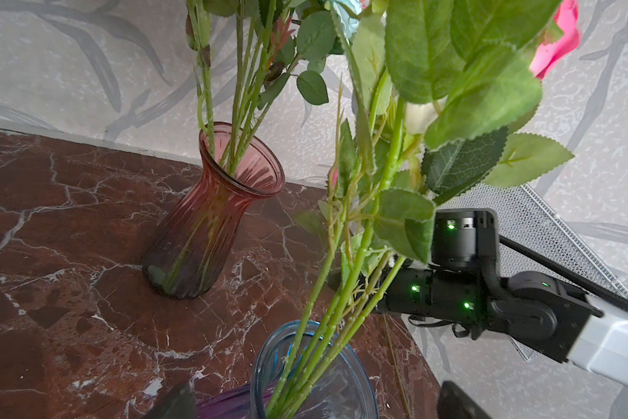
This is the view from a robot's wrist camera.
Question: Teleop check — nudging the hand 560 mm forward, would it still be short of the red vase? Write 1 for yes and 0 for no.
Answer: 0

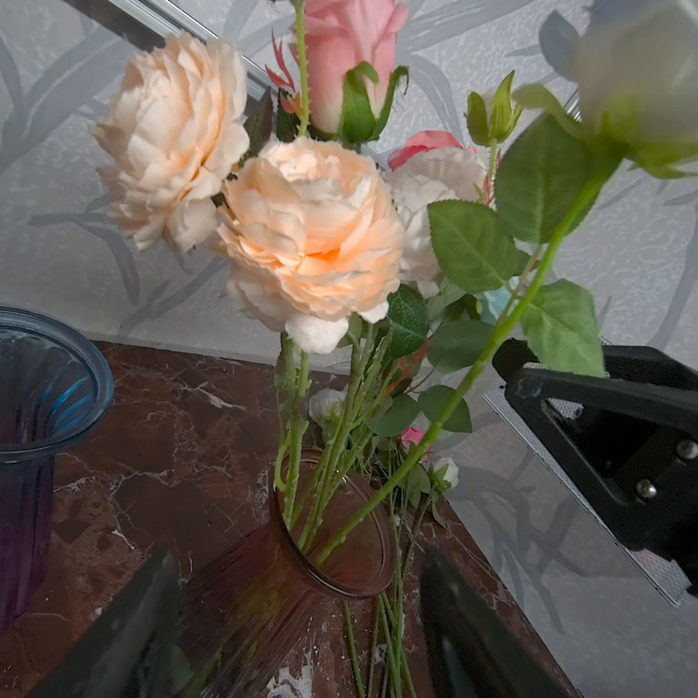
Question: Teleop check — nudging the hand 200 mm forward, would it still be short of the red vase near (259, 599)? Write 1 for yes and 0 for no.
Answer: 0

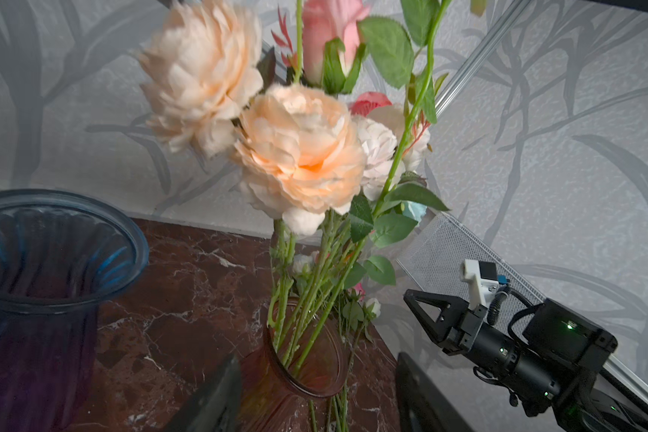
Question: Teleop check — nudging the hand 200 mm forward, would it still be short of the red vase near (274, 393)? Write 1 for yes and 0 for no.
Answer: 0

